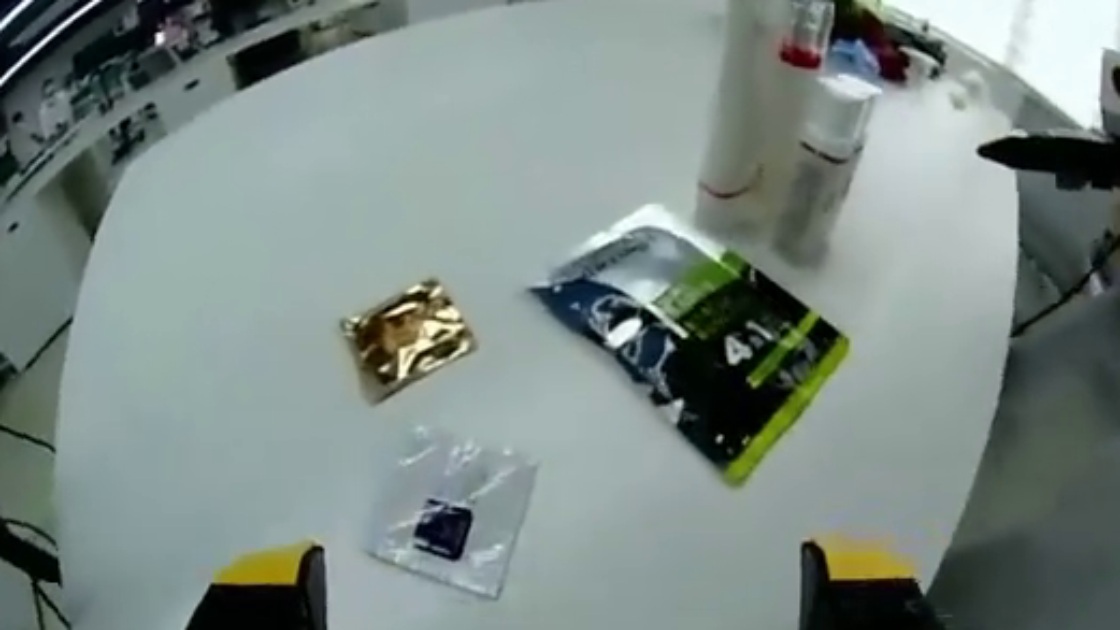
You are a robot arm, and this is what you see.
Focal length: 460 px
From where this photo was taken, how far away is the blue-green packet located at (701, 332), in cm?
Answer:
Looks like 22.6 centimeters.
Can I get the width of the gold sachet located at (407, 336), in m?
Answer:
Best guess: 0.064 meters.
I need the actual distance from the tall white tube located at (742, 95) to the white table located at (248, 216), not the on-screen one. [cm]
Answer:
Roughly 40.0 centimeters in a straight line.
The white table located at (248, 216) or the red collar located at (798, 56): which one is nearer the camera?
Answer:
The red collar is in front.
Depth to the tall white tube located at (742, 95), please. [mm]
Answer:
The camera is 200 millimeters from the tall white tube located at (742, 95).
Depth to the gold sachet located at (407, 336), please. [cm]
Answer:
Roughly 23.8 centimeters from the viewpoint.
